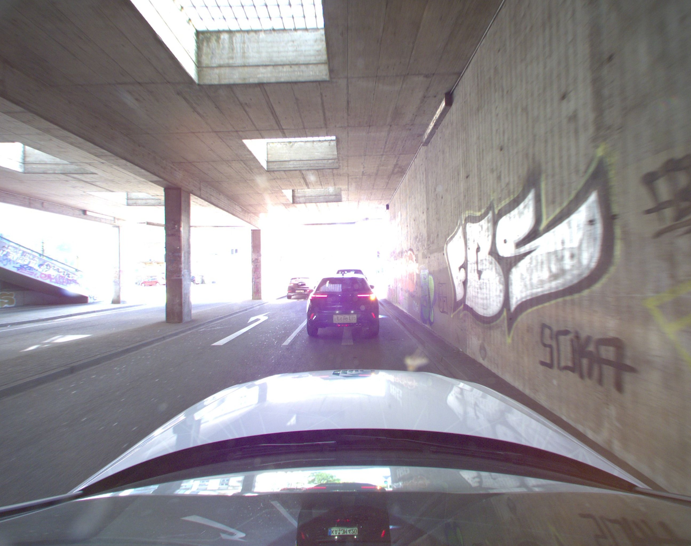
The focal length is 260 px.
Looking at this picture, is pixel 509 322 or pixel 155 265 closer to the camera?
pixel 509 322

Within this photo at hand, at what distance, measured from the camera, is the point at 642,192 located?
5.85 feet

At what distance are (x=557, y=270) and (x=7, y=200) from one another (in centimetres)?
1731

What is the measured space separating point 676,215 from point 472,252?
2672 mm

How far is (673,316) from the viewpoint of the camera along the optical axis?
163cm

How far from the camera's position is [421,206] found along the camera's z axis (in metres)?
7.15

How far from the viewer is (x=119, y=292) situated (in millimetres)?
14873

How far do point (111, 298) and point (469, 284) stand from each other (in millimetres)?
18897

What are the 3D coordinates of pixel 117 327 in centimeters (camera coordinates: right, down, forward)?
(-698, 166, 776)

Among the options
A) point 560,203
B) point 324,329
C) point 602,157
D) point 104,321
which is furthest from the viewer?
point 104,321

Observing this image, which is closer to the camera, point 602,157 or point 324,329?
point 602,157

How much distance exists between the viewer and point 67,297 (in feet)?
48.5

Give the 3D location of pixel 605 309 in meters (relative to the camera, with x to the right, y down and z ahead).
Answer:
(2.03, 0.30, 2.06)

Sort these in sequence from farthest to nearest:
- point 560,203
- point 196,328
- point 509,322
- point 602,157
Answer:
point 196,328, point 509,322, point 560,203, point 602,157

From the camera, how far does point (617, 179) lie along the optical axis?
6.41 feet

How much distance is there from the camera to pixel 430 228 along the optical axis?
254 inches

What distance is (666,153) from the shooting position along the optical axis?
65.3 inches

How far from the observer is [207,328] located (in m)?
7.43

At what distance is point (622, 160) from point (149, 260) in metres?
58.4

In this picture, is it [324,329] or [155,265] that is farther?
[155,265]

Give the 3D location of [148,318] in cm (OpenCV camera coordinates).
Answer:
(-742, 171, 950)

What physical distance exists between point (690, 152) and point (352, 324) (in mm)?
5091

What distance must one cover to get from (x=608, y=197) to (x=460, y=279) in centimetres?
282
